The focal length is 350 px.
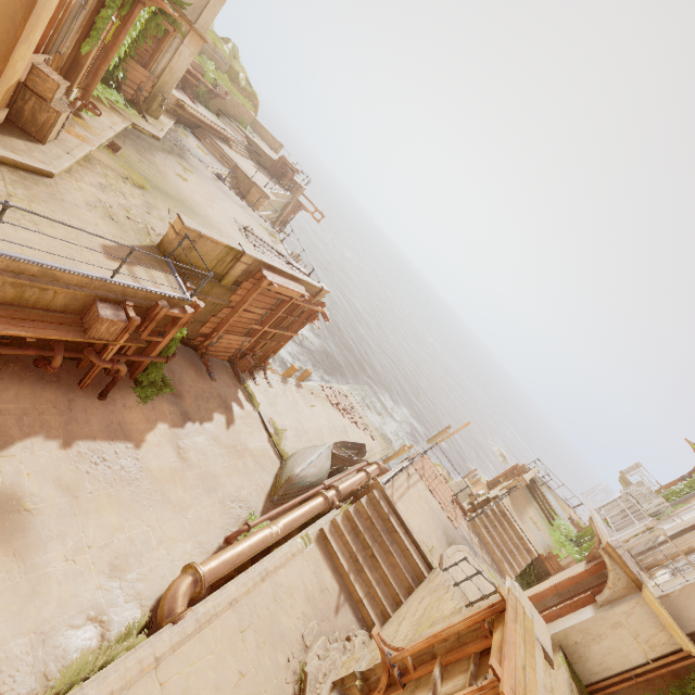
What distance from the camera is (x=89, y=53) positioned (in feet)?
35.9

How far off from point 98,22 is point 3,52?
17.1 ft

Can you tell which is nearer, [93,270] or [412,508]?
[93,270]

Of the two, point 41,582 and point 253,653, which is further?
point 253,653

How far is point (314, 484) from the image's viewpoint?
13.4 meters

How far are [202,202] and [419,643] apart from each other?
55.0 feet

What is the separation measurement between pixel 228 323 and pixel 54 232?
6.51 metres

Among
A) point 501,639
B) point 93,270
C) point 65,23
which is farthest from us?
point 65,23

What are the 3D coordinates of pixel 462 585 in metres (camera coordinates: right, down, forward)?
(3.64, 7.58, 11.05)

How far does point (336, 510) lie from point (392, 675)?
4.99 meters

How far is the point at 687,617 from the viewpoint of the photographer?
7.44 metres

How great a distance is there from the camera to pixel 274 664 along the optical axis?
6875 millimetres

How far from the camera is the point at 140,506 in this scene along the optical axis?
8398 millimetres

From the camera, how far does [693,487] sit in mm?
19047

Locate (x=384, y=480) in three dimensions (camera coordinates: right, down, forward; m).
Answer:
(1.31, 4.64, 12.13)

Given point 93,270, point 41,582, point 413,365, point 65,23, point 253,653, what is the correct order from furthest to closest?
point 413,365
point 65,23
point 93,270
point 253,653
point 41,582

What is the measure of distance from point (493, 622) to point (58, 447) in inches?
360

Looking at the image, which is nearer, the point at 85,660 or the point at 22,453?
the point at 85,660

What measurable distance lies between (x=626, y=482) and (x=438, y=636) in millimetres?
21740

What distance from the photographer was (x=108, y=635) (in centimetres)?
575

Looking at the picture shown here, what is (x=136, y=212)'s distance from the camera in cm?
1047

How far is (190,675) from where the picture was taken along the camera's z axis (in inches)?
228

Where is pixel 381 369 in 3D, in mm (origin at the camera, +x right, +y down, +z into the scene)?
(4707, 3063, 47812)
